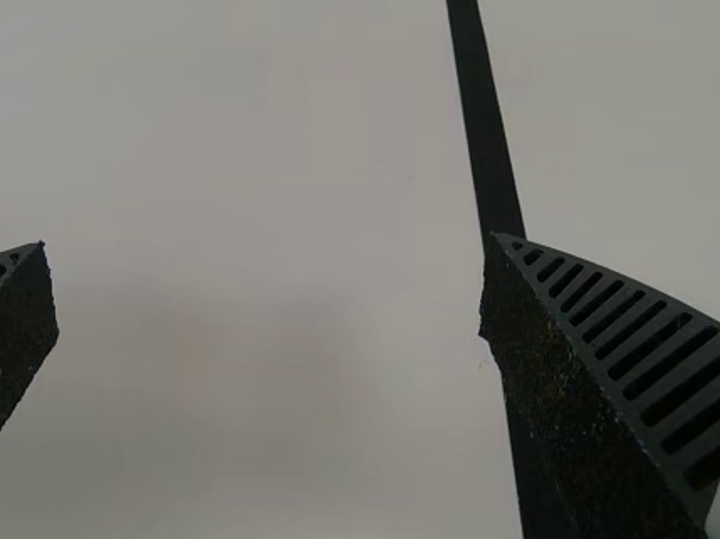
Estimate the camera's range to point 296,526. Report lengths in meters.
That's 0.269 meters.

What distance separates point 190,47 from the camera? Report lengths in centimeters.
Approximately 46.8 centimeters.

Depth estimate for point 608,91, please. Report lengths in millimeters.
About 462 millimeters.

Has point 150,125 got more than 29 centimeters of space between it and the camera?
Yep.

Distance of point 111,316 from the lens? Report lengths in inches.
Depth: 12.8 inches.

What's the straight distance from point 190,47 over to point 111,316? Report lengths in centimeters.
Around 23.3 centimeters.

